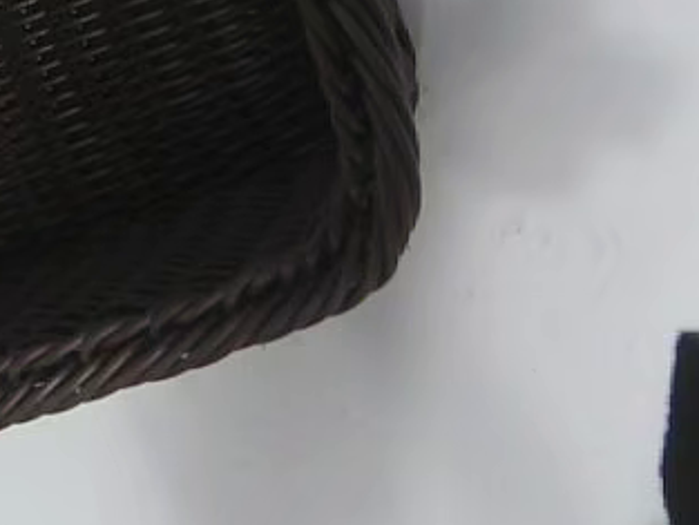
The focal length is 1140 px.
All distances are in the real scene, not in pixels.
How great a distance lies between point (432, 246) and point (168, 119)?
0.09 meters

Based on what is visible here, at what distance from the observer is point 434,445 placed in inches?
13.29

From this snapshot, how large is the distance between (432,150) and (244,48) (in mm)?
66

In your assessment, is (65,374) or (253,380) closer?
(65,374)

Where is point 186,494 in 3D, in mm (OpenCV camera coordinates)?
(-51, 72, 367)

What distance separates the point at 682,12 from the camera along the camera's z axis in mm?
307

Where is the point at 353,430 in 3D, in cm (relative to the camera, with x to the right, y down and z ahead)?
(0.1, 4.9, 34.6)

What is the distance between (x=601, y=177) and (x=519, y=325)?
4.6cm

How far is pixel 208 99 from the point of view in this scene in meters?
0.35

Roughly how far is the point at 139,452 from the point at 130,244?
79 mm

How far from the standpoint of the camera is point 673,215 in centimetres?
31.1

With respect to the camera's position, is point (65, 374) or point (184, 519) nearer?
point (65, 374)

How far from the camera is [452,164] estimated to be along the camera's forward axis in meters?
0.33

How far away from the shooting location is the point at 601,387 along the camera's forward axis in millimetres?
320

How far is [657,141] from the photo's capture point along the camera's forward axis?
311 mm

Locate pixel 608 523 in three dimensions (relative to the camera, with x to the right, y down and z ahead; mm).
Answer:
(67, 68, 321)

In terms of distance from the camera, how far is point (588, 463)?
32.2 centimetres

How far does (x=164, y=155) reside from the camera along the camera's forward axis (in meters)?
0.36

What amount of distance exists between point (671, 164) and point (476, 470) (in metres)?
0.10

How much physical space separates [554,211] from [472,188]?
2.4 centimetres
